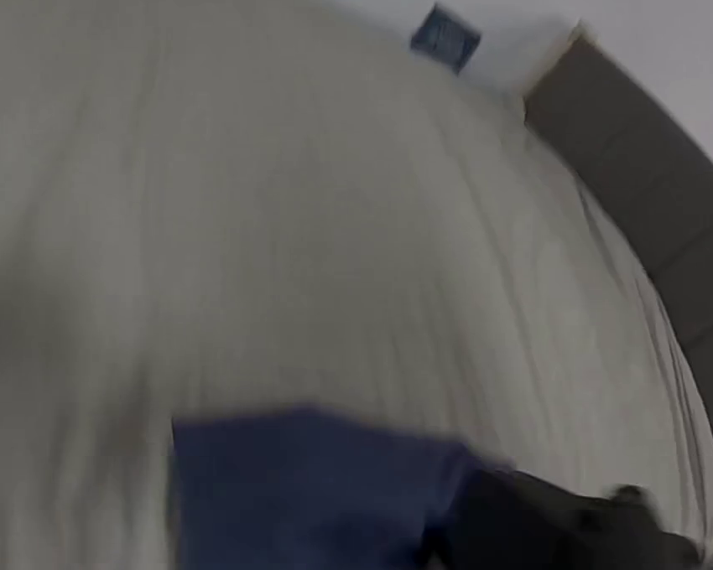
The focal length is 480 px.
Is it the point at [580, 28] or the point at [212, 434] that's closer to the camera?
The point at [212, 434]

Camera-to-point at [11, 334] range? A rough figure will do.
17 cm

Find the depth of the point at [137, 163]. A rough figure will do.
28 cm

What distance separates the point at [163, 100] from the camera? A rough figure will do.
33 cm

